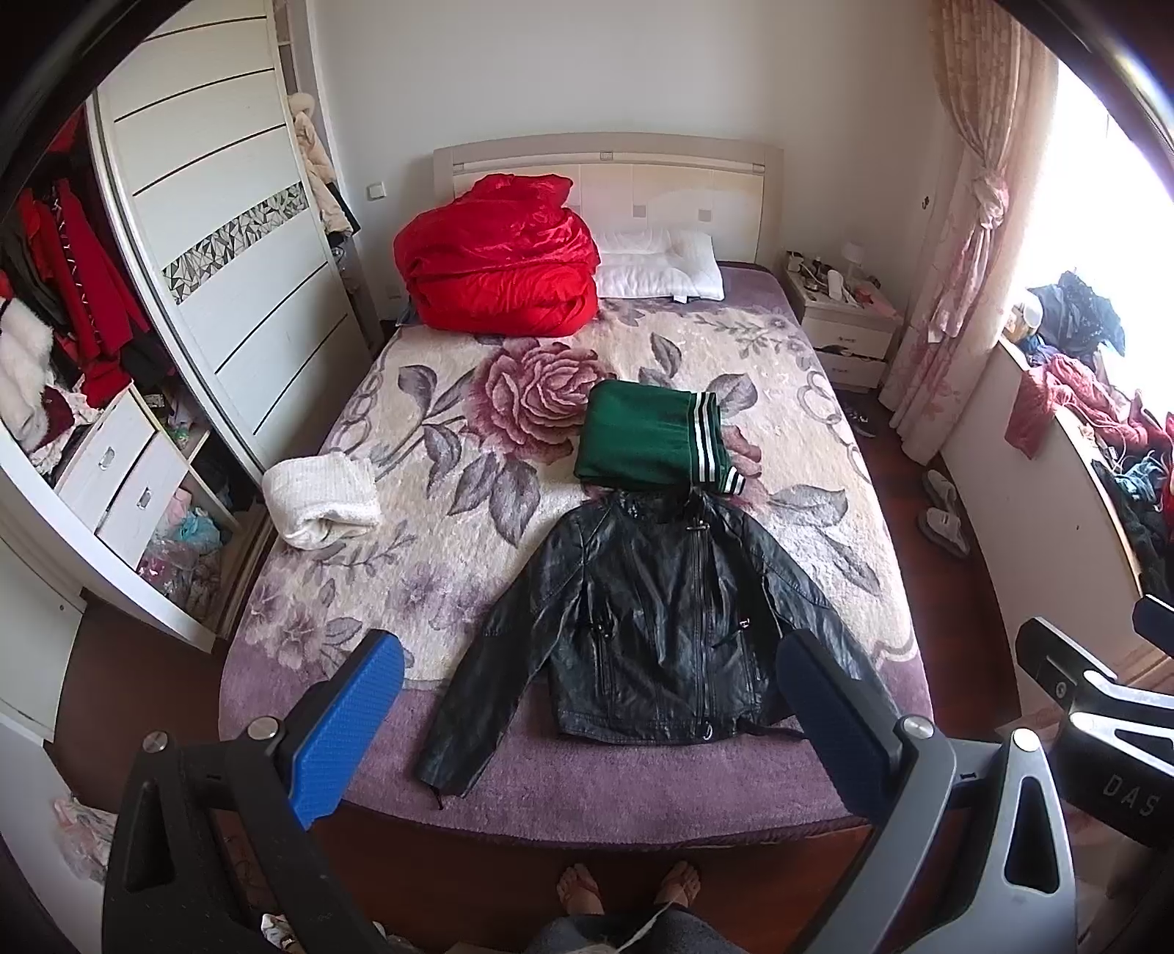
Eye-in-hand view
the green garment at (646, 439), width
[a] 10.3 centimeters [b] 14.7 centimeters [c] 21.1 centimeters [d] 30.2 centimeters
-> d
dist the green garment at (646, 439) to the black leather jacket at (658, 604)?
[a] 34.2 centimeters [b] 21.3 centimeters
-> a
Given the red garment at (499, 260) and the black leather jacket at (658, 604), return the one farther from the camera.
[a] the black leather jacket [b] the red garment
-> b
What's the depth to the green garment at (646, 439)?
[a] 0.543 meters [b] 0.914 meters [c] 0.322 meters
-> b
